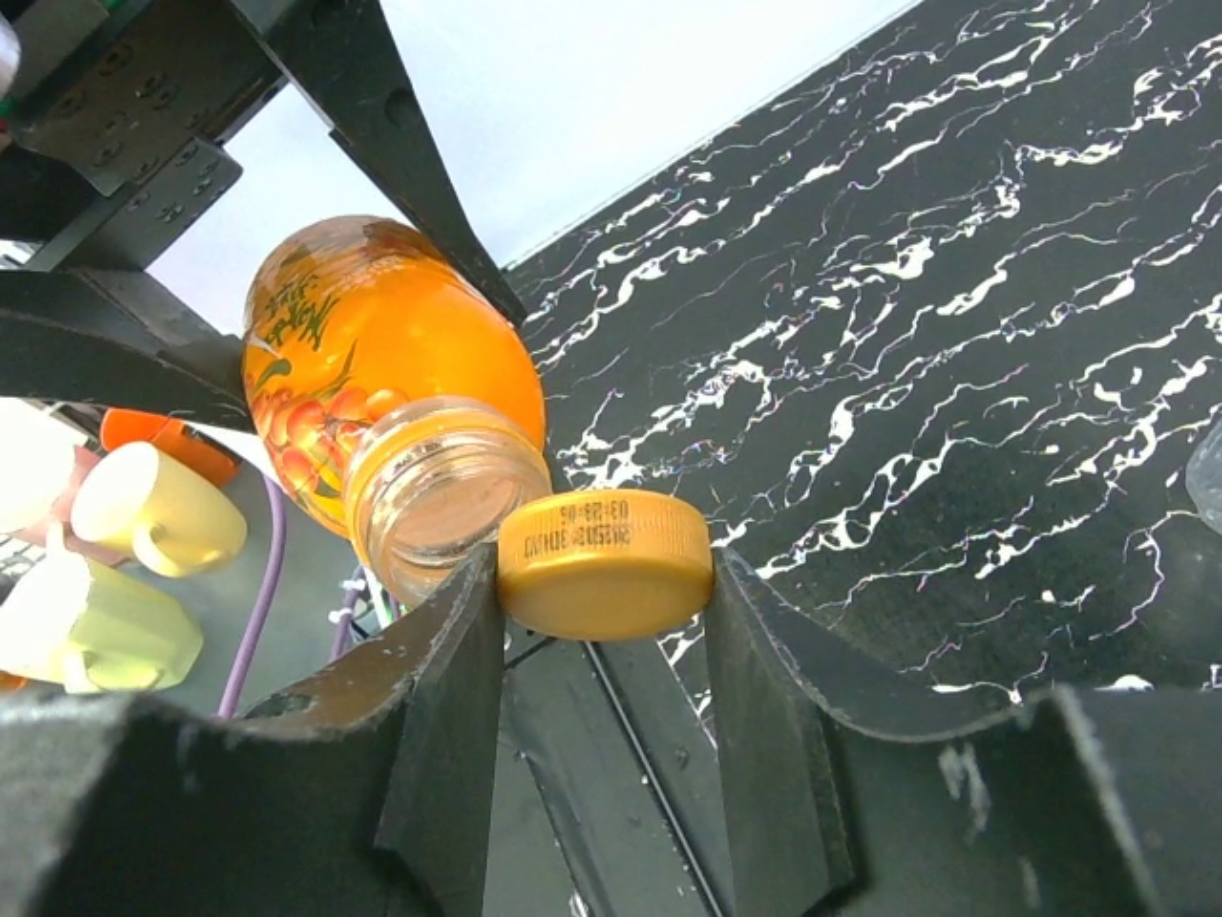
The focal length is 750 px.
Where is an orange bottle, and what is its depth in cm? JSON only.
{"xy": [396, 392], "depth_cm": 14.7}
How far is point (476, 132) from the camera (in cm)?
64.6
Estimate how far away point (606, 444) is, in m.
0.549
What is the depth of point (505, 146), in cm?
66.4
